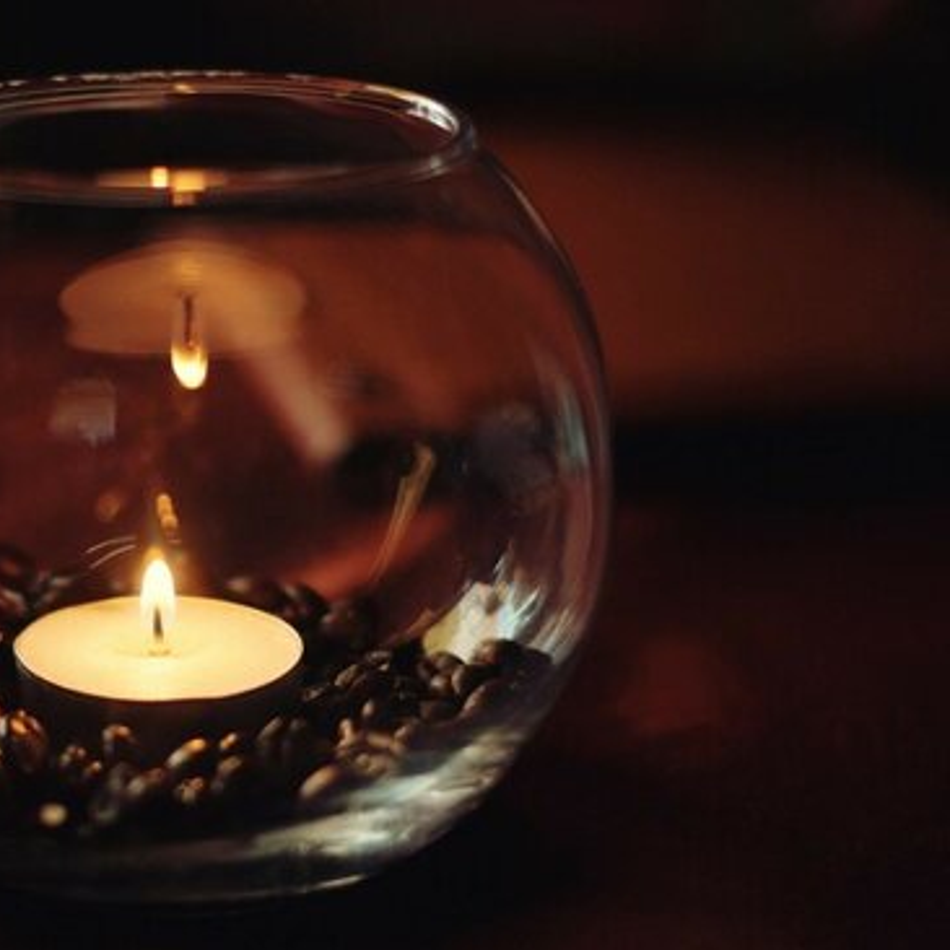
Looking at the picture, what's the actual width of the candle flame located at [159, 603]?
Answer: 0.5 cm
Please tell me the depth of the glass rim as seen from the camera.
Answer: 39.5 cm
How long is the tealight candle physically?
Answer: 3.9 cm
What's the camera depth reading for the candle flame located at [159, 603]?
Answer: 41.8 cm
Give me the longest visible dimension of the candle flame located at [159, 603].
Answer: 1.4 cm
